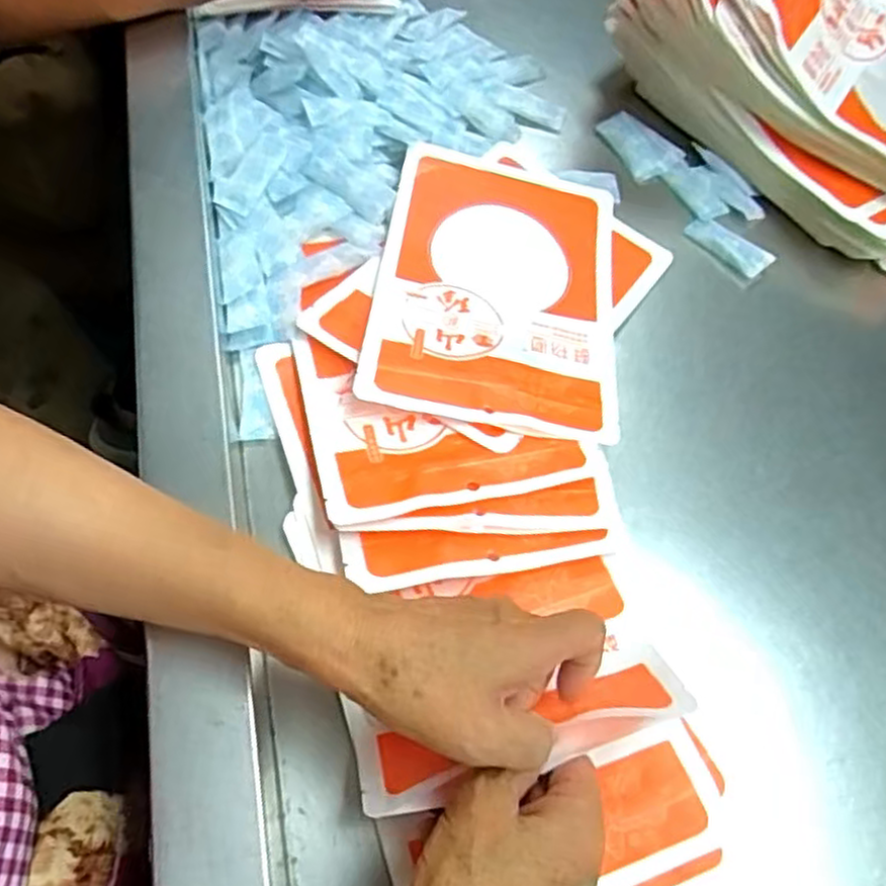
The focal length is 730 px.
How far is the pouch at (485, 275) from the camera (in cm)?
51.7
